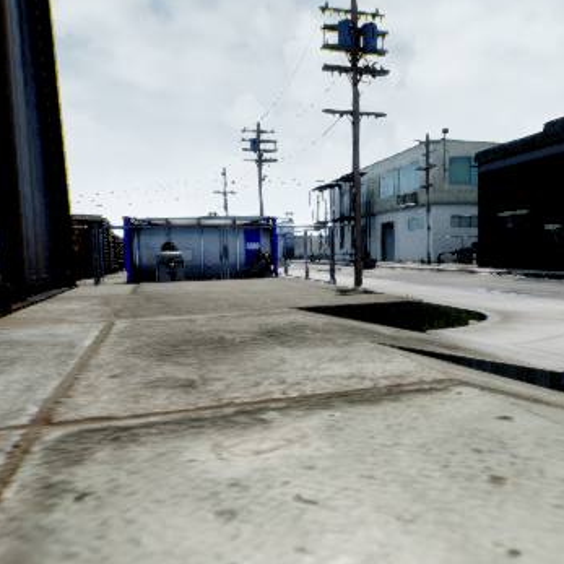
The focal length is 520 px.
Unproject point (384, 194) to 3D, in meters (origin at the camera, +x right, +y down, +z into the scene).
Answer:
(10.29, -8.66, 50.99)

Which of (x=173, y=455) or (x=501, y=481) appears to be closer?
(x=501, y=481)

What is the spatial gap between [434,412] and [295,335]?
2575 millimetres

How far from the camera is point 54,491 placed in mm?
1863

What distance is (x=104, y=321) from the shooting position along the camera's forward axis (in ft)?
21.9

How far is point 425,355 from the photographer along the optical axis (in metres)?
4.72

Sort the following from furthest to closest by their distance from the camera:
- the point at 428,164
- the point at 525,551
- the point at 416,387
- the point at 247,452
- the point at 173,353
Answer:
the point at 428,164 → the point at 173,353 → the point at 416,387 → the point at 247,452 → the point at 525,551

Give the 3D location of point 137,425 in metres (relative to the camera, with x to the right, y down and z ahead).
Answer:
(-0.67, 0.68, 2.54)

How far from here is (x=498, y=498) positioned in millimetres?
1590

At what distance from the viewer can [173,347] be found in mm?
4629

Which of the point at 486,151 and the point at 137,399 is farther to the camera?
the point at 486,151

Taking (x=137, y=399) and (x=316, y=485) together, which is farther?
(x=137, y=399)

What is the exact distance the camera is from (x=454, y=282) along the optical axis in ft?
72.5

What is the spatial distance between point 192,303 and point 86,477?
22.1ft

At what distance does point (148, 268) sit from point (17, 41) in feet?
46.5

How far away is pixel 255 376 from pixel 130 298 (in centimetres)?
715

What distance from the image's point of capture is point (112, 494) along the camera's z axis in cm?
181

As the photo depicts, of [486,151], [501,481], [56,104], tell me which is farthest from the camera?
[486,151]

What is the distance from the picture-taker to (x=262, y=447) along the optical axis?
2.15 meters

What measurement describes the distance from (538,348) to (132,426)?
5.47m

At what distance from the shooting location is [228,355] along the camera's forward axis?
4.15 metres

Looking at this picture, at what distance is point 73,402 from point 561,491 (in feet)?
8.15

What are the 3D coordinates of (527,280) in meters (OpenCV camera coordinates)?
(10.74, -0.06, 21.72)
